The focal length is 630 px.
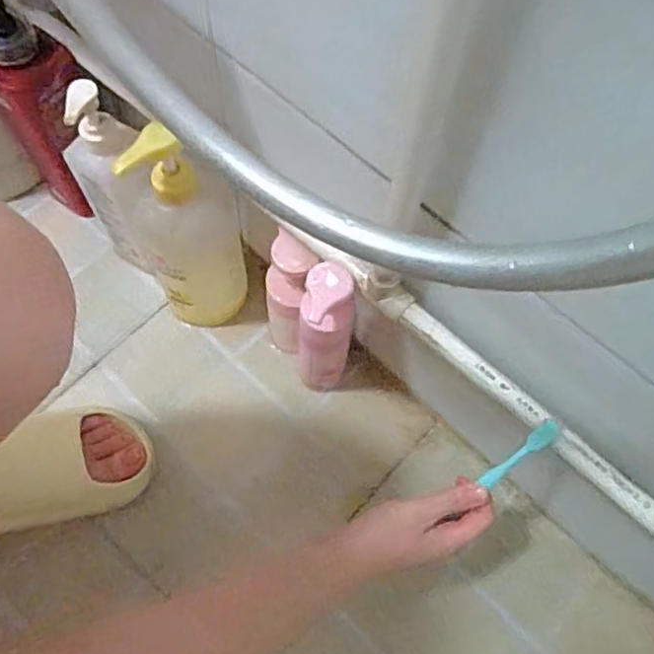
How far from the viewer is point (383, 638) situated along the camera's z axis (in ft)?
1.854

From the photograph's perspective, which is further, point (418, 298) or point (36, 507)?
point (36, 507)

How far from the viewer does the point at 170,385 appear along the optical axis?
65.3 cm

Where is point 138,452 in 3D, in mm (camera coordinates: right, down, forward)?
(-174, 116, 584)

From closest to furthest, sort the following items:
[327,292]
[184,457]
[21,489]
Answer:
[327,292] < [21,489] < [184,457]

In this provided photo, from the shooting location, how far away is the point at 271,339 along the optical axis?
67.1 centimetres

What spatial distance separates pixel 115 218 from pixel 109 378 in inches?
6.52

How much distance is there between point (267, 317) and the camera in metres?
0.677

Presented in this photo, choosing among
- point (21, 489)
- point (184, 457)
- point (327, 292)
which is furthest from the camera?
point (184, 457)

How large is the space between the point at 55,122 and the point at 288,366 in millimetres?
329

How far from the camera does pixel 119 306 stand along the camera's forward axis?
26.89 inches

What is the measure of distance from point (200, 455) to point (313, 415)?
0.391 ft

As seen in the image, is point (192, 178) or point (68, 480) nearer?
point (192, 178)

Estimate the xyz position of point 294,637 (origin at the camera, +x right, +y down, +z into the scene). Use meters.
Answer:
(-0.029, 0.279, 0.568)

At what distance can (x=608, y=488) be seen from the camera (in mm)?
432

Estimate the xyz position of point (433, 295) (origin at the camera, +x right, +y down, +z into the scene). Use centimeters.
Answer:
(8.1, -2.4, 48.2)

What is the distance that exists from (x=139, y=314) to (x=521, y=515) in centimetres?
44.1

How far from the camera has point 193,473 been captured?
0.627m

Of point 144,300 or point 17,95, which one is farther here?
point 144,300

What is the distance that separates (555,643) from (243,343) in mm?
408

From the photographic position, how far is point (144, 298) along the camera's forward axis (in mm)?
687

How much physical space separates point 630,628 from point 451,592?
0.519 feet

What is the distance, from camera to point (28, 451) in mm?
566
